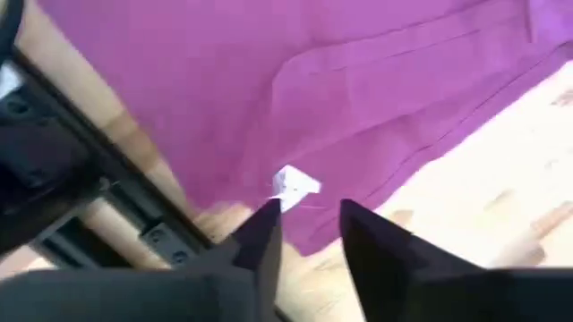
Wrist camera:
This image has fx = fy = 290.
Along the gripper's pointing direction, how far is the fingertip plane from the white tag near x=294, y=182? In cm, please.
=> It's 8.9 cm.
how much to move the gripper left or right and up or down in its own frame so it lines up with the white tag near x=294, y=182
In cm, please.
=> You'd move 0.7 cm to the left and 2.6 cm down.
